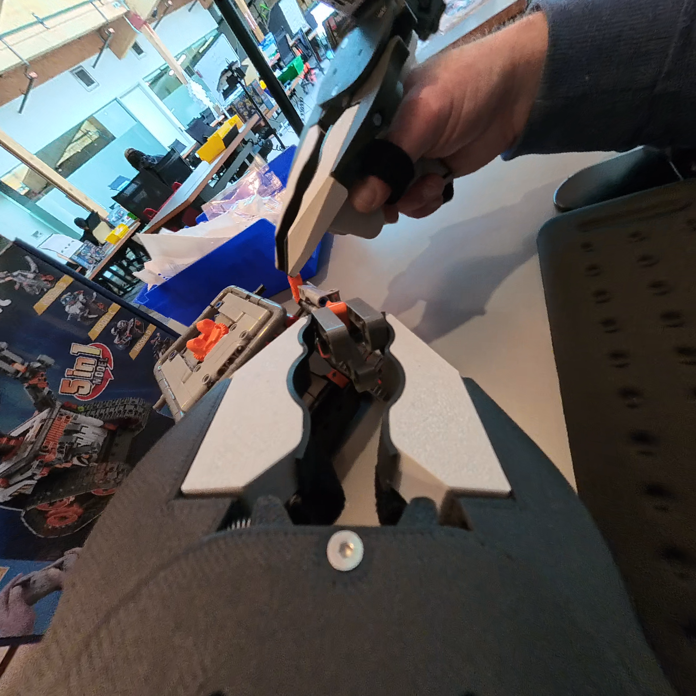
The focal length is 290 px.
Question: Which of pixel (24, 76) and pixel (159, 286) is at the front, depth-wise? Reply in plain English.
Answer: The nearer one is pixel (159, 286).

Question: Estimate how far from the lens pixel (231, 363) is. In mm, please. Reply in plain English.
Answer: Looks like 168 mm.

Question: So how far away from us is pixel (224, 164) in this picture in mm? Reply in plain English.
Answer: Maybe 2244 mm.

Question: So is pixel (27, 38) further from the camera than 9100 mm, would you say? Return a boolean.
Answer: False

